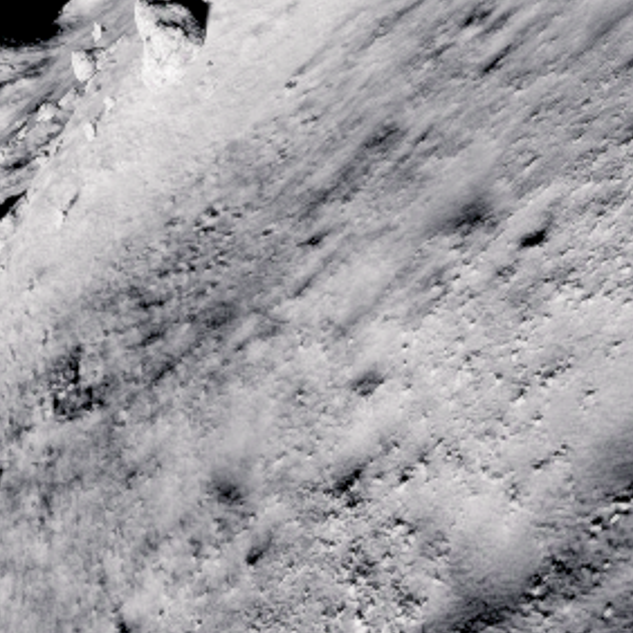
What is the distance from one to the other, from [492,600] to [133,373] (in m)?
10.9

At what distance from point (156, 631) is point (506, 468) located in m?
5.00

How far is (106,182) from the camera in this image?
25147mm

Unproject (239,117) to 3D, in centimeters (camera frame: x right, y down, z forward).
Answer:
(-220, -569, 1971)

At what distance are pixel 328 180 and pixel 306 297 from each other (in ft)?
9.49

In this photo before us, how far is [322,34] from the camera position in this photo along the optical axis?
58.7 ft

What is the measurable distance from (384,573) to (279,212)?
8.70m

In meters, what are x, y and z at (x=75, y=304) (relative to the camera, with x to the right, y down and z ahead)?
(-7.08, -0.49, 21.19)

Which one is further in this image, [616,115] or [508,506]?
[616,115]

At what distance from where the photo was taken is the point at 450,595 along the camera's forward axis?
5235mm

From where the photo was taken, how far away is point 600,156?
19.9 ft

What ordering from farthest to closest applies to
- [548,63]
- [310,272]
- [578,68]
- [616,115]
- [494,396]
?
[310,272]
[548,63]
[578,68]
[616,115]
[494,396]

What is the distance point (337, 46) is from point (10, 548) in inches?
492

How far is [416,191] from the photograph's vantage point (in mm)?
9067

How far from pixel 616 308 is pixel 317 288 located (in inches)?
213

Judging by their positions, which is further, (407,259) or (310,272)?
(310,272)

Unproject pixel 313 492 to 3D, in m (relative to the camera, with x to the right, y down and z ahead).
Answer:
(-0.04, 1.69, 7.45)

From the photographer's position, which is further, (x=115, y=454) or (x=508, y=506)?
(x=115, y=454)

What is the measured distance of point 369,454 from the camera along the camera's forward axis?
693 centimetres

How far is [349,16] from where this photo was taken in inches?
662

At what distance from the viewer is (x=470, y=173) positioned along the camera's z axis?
8.02 metres

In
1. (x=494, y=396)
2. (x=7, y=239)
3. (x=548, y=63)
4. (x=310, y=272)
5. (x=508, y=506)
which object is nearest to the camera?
(x=508, y=506)

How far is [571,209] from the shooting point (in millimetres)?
6041
